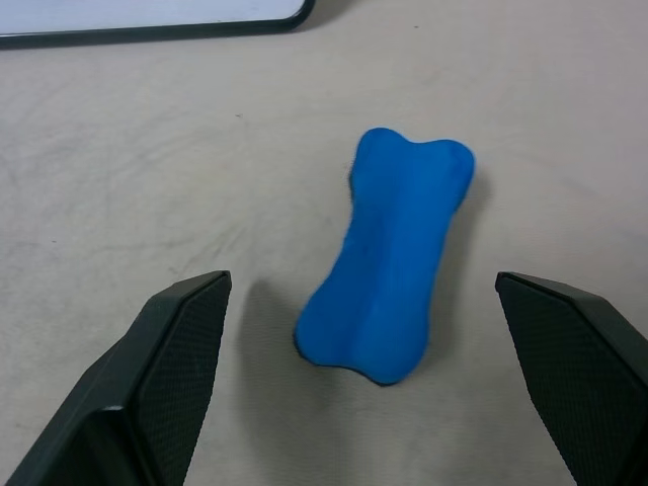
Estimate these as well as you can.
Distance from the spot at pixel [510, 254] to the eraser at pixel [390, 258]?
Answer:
About 4.3 cm apart.
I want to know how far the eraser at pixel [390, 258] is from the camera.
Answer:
Looks like 10.6 cm.
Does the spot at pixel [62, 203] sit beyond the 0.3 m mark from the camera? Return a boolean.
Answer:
false
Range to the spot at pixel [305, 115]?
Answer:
Roughly 14.5 cm.
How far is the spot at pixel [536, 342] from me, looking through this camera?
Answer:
Estimated at 8.2 cm.
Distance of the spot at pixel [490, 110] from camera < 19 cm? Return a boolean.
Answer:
true
